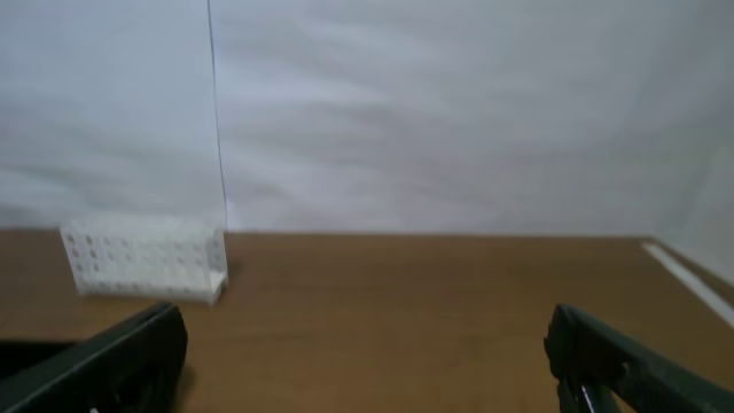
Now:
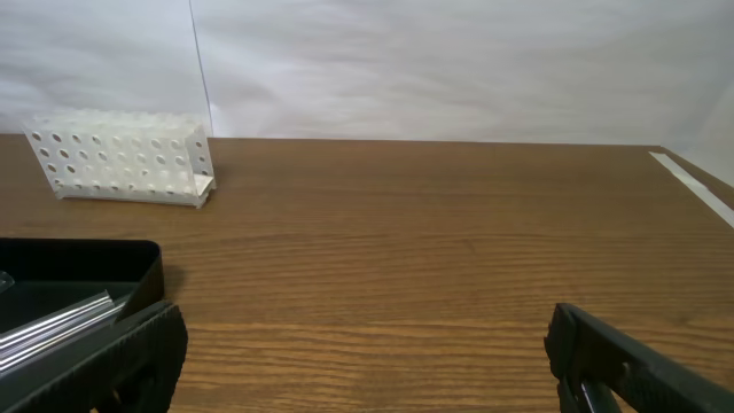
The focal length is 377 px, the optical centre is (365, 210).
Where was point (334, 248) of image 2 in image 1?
[339, 347]
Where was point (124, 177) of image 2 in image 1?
[145, 275]
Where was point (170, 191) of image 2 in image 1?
[186, 288]
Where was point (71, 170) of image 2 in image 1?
[97, 269]
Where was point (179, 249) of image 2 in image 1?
[191, 348]
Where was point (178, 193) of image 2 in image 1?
[193, 290]
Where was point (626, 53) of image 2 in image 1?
[606, 155]
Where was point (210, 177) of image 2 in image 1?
[224, 274]
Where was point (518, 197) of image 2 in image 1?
[517, 292]
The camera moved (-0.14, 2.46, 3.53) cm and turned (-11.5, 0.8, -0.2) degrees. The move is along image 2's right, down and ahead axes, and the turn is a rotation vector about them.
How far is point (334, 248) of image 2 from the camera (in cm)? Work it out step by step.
Same point in image 1: (339, 347)
Lens distortion: small
With the camera's turn undone = (339, 347) rotated by (11.5, -0.8, 0.2) degrees = (335, 266)
Parallax in y = 266 - 248 = 18 px
Pixels from centre = 266 - 210 = 56 px
Depth = (focal length · move down - pixels from centre · move ahead) / parallax = (377 · 2.46 - 56 · 3.53) / 18 = (927.42 - 197.68) / 18 = 729.74 / 18 = 40.5 cm
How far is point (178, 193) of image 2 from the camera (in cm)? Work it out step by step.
Same point in image 1: (193, 290)
Lens distortion: small
With the camera's turn undone = (193, 290) rotated by (11.5, -0.8, 0.2) degrees = (190, 213)
Parallax in y = 213 - 193 = 20 px
Pixels from centre = 213 - 210 = 3 px
Depth = (focal length · move down - pixels from centre · move ahead) / parallax = (377 · 2.46 - 3 · 3.53) / 20 = (927.42 - 10.59) / 20 = 916.83 / 20 = 45.8 cm
